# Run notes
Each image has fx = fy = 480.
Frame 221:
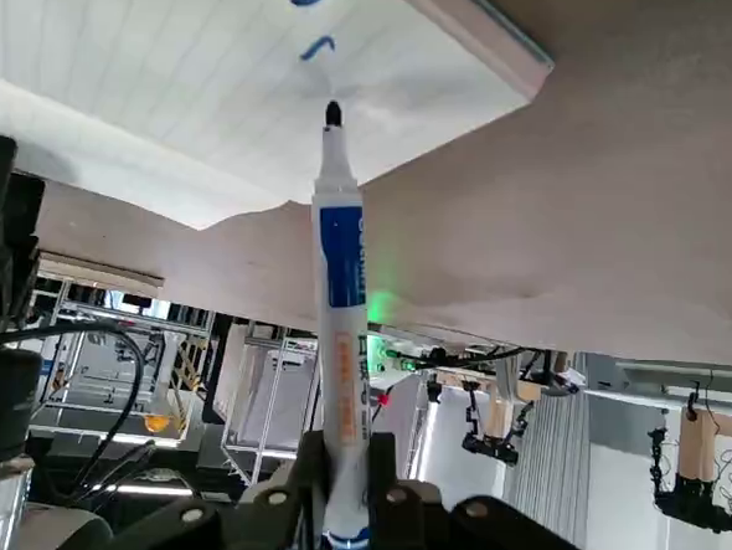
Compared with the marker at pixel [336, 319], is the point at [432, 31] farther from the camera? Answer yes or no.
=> No.
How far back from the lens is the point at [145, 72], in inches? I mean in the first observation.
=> 5.7 in.
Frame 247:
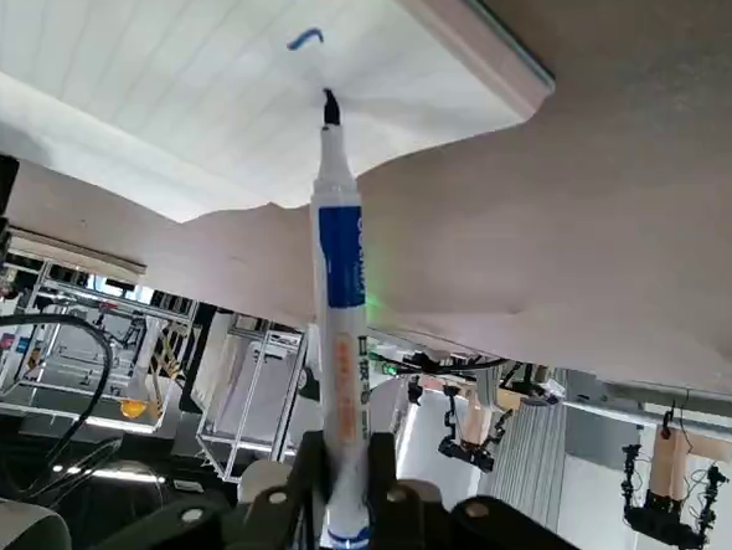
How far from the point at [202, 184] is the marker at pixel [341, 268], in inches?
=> 5.4 in.
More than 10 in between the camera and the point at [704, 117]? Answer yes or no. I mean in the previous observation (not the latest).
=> No.
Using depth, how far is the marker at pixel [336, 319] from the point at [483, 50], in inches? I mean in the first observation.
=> 3.0 in.
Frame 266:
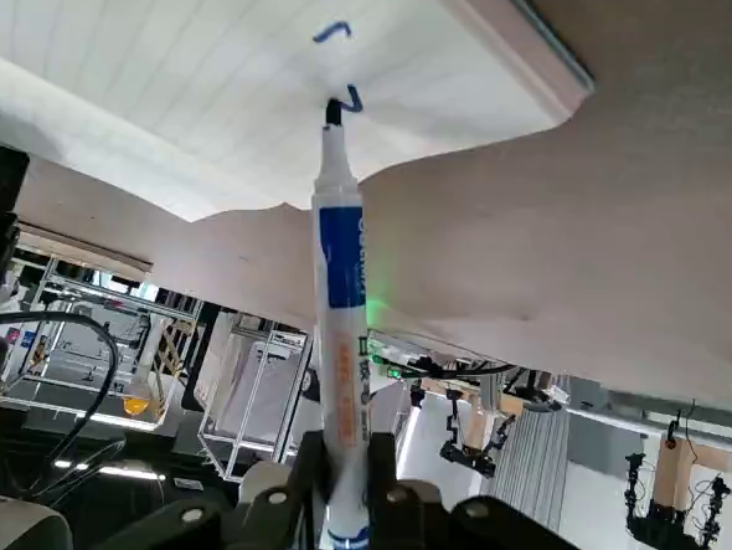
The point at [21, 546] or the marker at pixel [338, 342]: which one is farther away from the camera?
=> The point at [21, 546].
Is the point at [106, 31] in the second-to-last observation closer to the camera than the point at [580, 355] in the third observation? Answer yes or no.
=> Yes.
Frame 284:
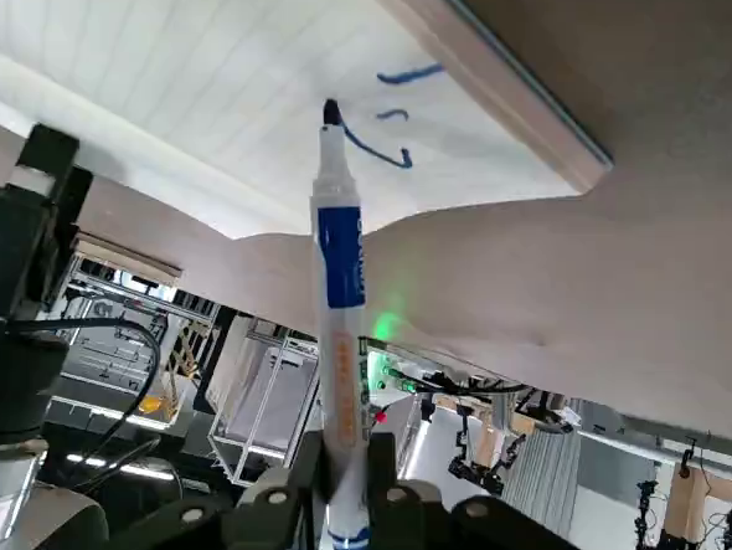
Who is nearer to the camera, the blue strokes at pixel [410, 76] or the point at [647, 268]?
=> The blue strokes at pixel [410, 76].
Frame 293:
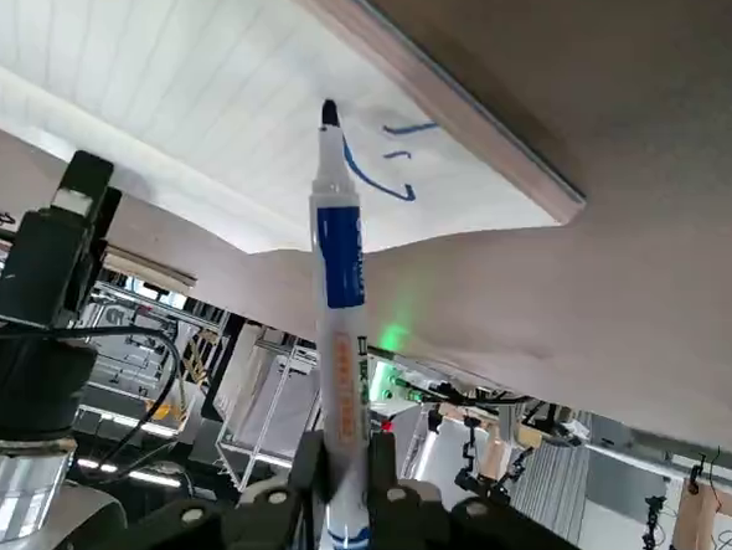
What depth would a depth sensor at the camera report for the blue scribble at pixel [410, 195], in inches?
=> 6.6 in.
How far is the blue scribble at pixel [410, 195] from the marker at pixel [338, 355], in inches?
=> 2.6 in.
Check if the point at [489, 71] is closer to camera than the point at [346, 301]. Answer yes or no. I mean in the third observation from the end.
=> Yes.
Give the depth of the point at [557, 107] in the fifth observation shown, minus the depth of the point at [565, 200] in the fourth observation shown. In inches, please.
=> -1.8 in.
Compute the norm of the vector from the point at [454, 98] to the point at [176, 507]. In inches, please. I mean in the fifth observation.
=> 4.5 in.
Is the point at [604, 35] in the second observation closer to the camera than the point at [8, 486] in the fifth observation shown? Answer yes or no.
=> Yes.
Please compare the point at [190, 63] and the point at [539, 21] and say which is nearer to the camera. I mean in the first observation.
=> The point at [539, 21].
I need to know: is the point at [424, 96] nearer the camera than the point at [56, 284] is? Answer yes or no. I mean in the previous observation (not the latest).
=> Yes.
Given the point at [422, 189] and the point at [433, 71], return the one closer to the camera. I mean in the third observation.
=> The point at [433, 71].
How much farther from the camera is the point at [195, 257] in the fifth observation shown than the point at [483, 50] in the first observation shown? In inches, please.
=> 18.4 in.
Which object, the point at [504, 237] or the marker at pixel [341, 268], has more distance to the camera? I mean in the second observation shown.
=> The point at [504, 237].
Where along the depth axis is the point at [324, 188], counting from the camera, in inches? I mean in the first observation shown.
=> 5.0 in.
